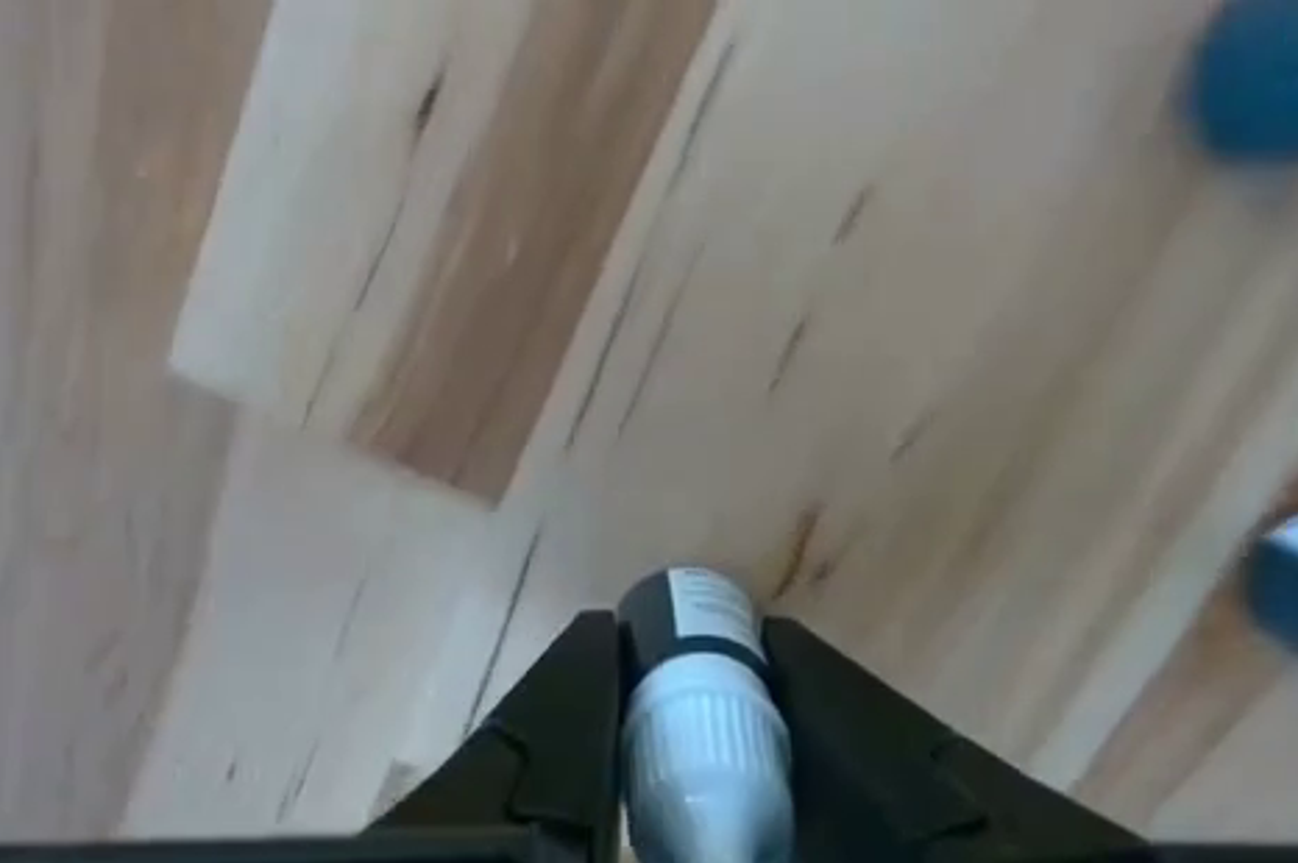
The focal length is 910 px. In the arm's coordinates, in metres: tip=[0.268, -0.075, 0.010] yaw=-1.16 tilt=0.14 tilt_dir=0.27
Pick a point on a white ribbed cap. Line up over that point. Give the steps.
White ribbed cap: pixel (708, 794)
Spot straight below the gripper: (707, 666)
Error right in the picture ≈ -0.004 m
Error up in the picture ≈ 0.002 m
Picture right, in the arm's axes = (cos(yaw), sin(yaw)) = (cos(-1.16), sin(-1.16)) = (0.399, -0.917)
Picture up, in the arm's axes = (-sin(yaw), cos(yaw)) = (0.917, 0.399)
Move = error right · picture right + error up · picture up = -0.004 · (0.399, -0.917) + 0.002 · (0.917, 0.399) = (0.000, 0.004) m
Target = tip + move = (0.268, -0.075) + (0.000, 0.004) = (0.268, -0.071) m
Distance to move = √(0.000² + 0.004²) = 0.004 m
Lined up already (within 0.02 m)? 0.004 < 0.02, so yes
